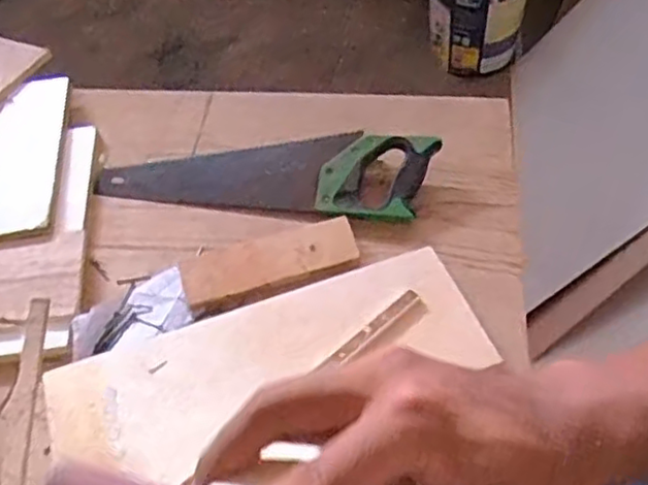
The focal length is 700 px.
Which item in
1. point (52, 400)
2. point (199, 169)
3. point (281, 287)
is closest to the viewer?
point (52, 400)

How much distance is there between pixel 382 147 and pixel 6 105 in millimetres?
544

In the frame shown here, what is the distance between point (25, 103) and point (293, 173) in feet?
1.353

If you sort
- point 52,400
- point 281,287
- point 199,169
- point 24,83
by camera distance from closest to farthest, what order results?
1. point 52,400
2. point 281,287
3. point 199,169
4. point 24,83

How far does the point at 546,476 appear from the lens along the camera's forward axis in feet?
0.846

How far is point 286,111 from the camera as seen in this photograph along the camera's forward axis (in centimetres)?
103.4

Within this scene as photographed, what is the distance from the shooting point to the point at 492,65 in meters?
2.143

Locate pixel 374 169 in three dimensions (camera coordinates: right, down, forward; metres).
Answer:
(0.063, -0.092, 0.885)

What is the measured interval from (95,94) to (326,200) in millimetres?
420

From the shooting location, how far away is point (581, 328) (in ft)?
4.530

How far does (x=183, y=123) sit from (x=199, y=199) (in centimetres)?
16.5

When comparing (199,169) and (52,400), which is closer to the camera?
(52,400)

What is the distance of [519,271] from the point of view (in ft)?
2.644

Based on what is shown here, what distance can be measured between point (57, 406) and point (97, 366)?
54mm

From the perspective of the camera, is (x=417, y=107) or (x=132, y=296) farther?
(x=417, y=107)

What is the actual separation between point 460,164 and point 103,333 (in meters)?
0.494

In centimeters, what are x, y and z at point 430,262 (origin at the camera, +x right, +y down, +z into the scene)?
(12.3, 2.3, 80.6)

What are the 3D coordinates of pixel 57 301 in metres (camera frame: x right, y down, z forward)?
(-0.299, 0.066, 0.795)

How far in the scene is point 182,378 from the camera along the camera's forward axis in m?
0.727

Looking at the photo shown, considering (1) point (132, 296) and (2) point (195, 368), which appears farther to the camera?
(1) point (132, 296)

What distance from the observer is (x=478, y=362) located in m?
0.718

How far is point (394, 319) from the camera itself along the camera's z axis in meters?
0.751

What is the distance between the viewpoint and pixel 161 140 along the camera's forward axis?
3.287ft
